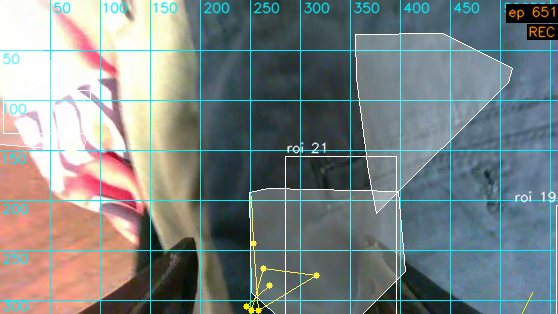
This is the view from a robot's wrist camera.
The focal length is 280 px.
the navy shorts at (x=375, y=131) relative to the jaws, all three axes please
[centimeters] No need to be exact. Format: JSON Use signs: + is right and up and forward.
{"right_cm": 4, "up_cm": 3, "forward_cm": 3}
